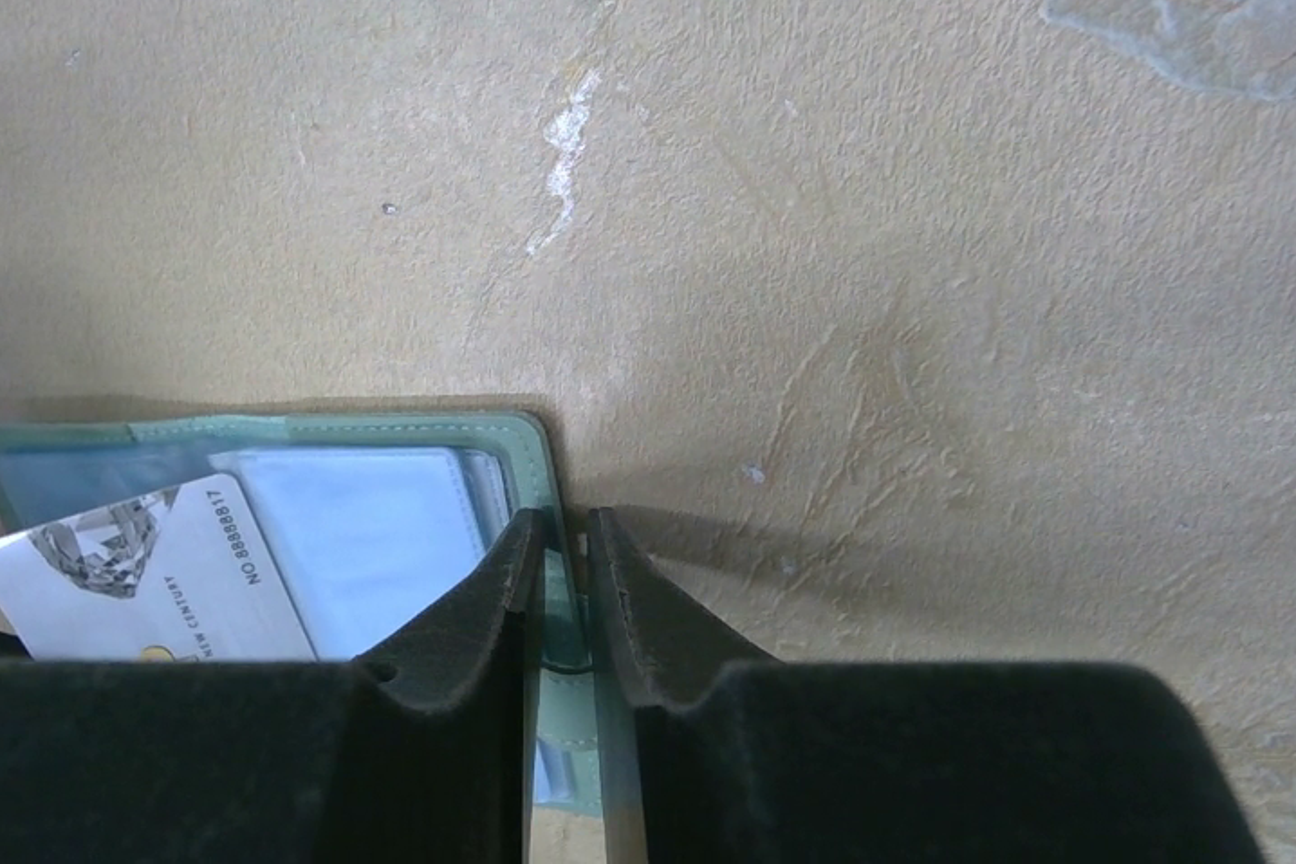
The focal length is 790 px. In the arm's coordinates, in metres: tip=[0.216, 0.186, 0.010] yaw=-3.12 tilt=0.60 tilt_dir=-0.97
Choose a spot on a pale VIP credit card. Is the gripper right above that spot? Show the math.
Pale VIP credit card: pixel (141, 579)
Where the gripper would land: (573, 514)
Gap right in the image ≈ -0.087 m
Gap up in the image ≈ -0.018 m
Image right, in the arm's axes = (cos(yaw), sin(yaw)) = (cos(-3.12), sin(-3.12)) = (-1.000, -0.022)
Image up, in the arm's axes = (-sin(yaw), cos(yaw)) = (0.022, -1.000)
Move = gap right × image right + gap up × image up = -0.087 × (-1.000, -0.022) + (-0.018) × (0.022, -1.000) = (0.087, 0.020) m
Goal = tip + move = (0.216, 0.186) + (0.087, 0.020) = (0.303, 0.206) m
Length of the move = √(0.087² + 0.020²) = 0.089 m
Lined up (within 0.02 m)? 0.089 ≥ 0.02, so no
